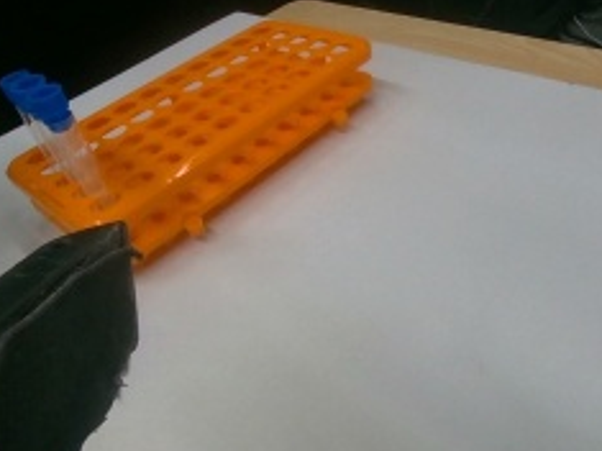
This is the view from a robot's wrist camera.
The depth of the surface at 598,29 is 66.2 inches.
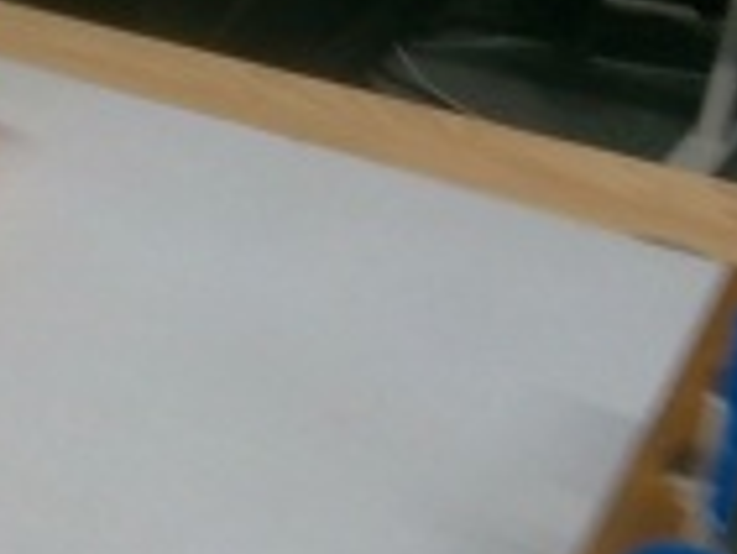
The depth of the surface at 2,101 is 20.3 inches.
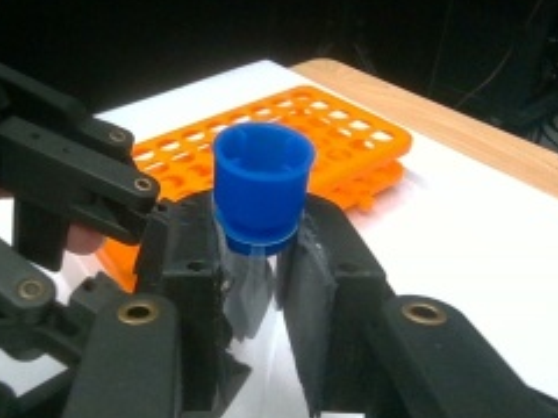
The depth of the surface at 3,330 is 3.9 inches.
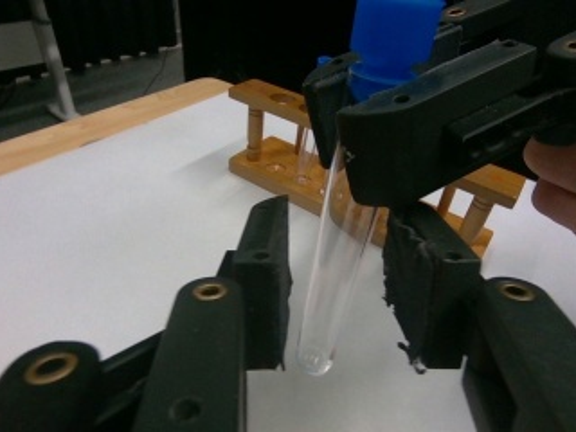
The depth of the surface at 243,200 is 14.0 inches.
